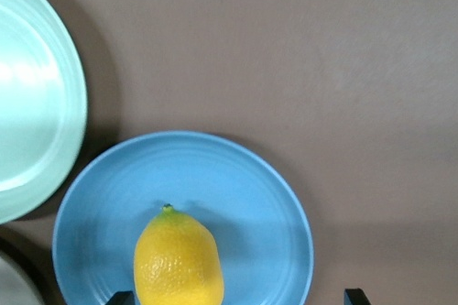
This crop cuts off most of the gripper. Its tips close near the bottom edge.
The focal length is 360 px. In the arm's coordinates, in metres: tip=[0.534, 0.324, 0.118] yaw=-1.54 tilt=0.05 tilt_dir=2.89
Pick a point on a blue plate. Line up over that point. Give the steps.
Blue plate: pixel (262, 210)
Where the gripper would land: (250, 217)
Gap right in the image: about 0.009 m
Gap up in the image: about 0.007 m
Image right, in the arm's axes = (cos(yaw), sin(yaw)) = (cos(-1.54), sin(-1.54)) = (0.031, -1.000)
Image up, in the arm's axes = (-sin(yaw), cos(yaw)) = (1.000, 0.031)
Move = gap right * image right + gap up * image up = 0.009 * (0.031, -1.000) + 0.007 * (1.000, 0.031) = (0.007, -0.009) m
Goal = tip + move = (0.534, 0.324) + (0.007, -0.009) = (0.541, 0.315) m
Length of the move = sqrt(0.007^2 + (-0.009)^2) = 0.011 m
Lined up before moving (within 0.02 m)? 0.011 < 0.02, so yes
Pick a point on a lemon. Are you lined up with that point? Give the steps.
Lemon: pixel (179, 267)
Where the gripper would land: (250, 217)
Gap right in the image: about -0.045 m
Gap up in the image: about -0.018 m
Image right, in the arm's axes = (cos(yaw), sin(yaw)) = (cos(-1.54), sin(-1.54)) = (0.031, -1.000)
Image up, in the arm's axes = (-sin(yaw), cos(yaw)) = (1.000, 0.031)
Move = gap right * image right + gap up * image up = -0.045 * (0.031, -1.000) + (-0.018) * (1.000, 0.031) = (-0.019, 0.044) m
Goal = tip + move = (0.534, 0.324) + (-0.019, 0.044) = (0.515, 0.368) m
Length of the move = sqrt((-0.019)^2 + 0.044^2) = 0.048 m
Lined up (within 0.02 m)? 0.048 >= 0.02, so no
